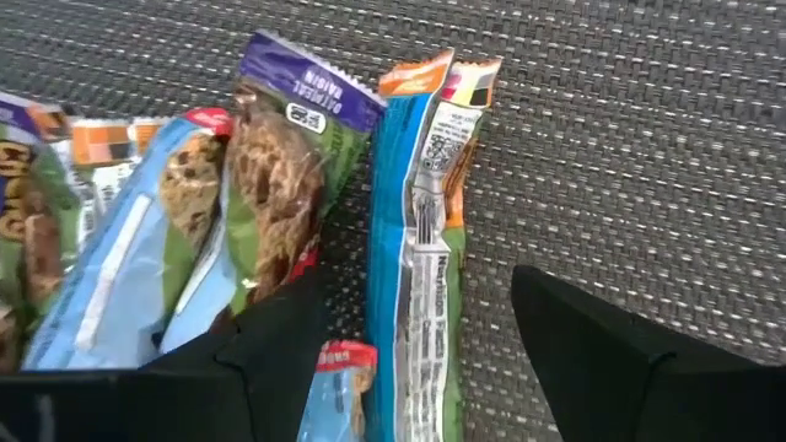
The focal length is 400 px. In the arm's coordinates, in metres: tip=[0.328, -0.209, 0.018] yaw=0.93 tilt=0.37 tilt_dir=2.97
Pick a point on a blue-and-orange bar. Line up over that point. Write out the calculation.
Blue-and-orange bar: at (418, 270)
Where the gripper would land: (428, 285)
Error right in the image ≈ -0.003 m
Error up in the image ≈ 0.004 m
Image right, in the arm's axes = (cos(yaw), sin(yaw)) = (cos(0.93), sin(0.93)) = (0.598, 0.802)
Image up, in the arm's axes = (-sin(yaw), cos(yaw)) = (-0.802, 0.598)
Move = error right × image right + error up × image up = -0.003 × (0.598, 0.802) + 0.004 × (-0.802, 0.598) = (-0.005, 0.000) m
Target = tip + move = (0.328, -0.209) + (-0.005, 0.000) = (0.323, -0.209) m
Distance to move = √((-0.005)² + 0.000²) = 0.005 m
Lined up already (within 0.02 m)? 0.005 < 0.02, so yes
